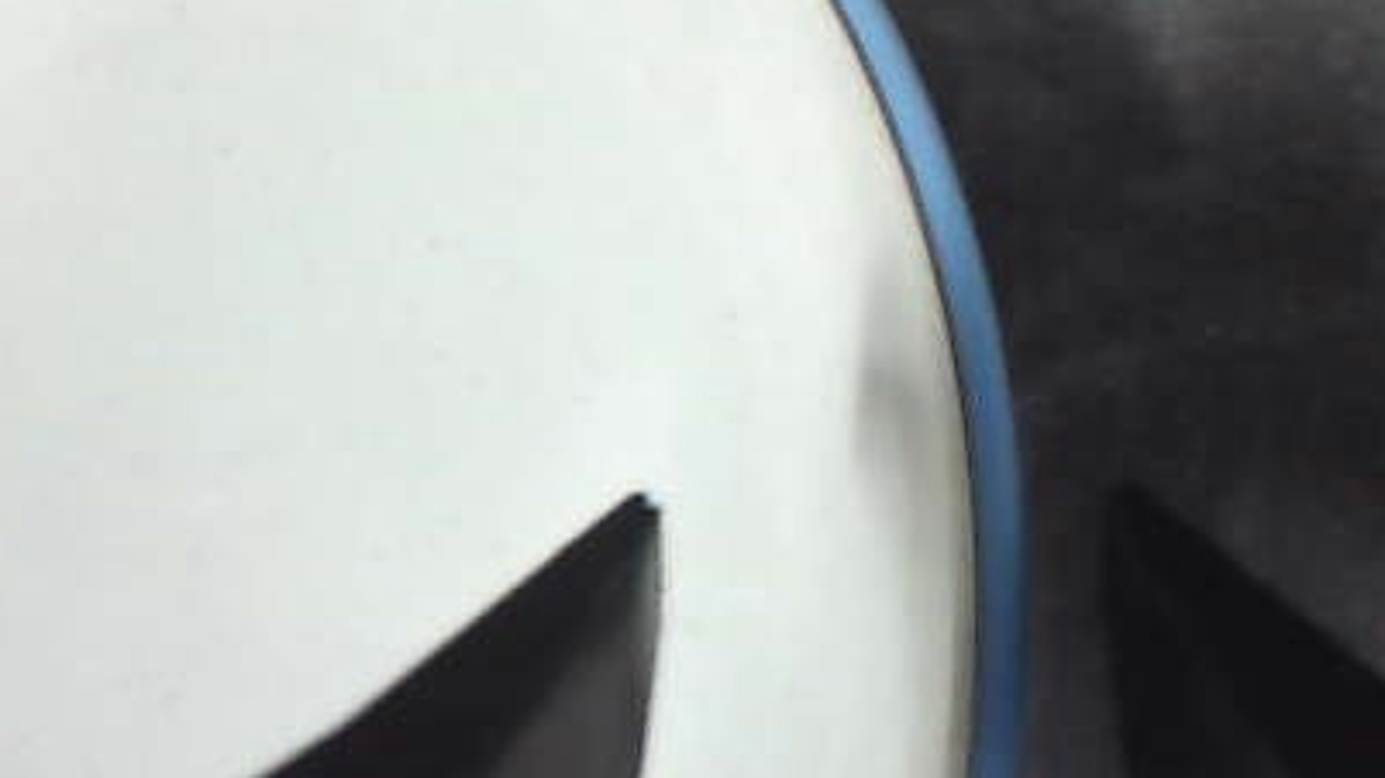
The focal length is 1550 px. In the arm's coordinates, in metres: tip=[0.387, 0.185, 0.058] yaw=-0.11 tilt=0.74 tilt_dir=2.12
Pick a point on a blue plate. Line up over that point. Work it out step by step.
Blue plate: at (962, 311)
Spot straight below the gripper: (910, 542)
Gap right in the image ≈ 0.008 m
Gap up in the image ≈ 0.018 m
Image right, in the arm's axes = (cos(yaw), sin(yaw)) = (cos(-0.11), sin(-0.11)) = (0.994, -0.110)
Image up, in the arm's axes = (-sin(yaw), cos(yaw)) = (0.110, 0.994)
Move = gap right * image right + gap up * image up = 0.008 * (0.994, -0.110) + 0.018 * (0.110, 0.994) = (0.010, 0.017) m
New position = tip + move = (0.387, 0.185) + (0.010, 0.017) = (0.397, 0.202) m
Length of the move = sqrt(0.010^2 + 0.017^2) = 0.01972 m
Lined up already (within 0.02 m)? 0.01972 < 0.02, so yes
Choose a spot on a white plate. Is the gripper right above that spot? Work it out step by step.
White plate: at (267, 139)
Spot straight below the gripper: (910, 542)
Gap right in the image ≈ -0.084 m
Gap up in the image ≈ 0.042 m
Image right, in the arm's axes = (cos(yaw), sin(yaw)) = (cos(-0.11), sin(-0.11)) = (0.994, -0.110)
Image up, in the arm's axes = (-sin(yaw), cos(yaw)) = (0.110, 0.994)
Move = gap right * image right + gap up * image up = -0.084 * (0.994, -0.110) + 0.042 * (0.110, 0.994) = (-0.079, 0.051) m
New position = tip + move = (0.387, 0.185) + (-0.079, 0.051) = (0.308, 0.236) m
Length of the move = sqrt((-0.079)^2 + 0.051^2) = 0.094 m
Lined up (within 0.02 m)? 0.094 >= 0.02, so no
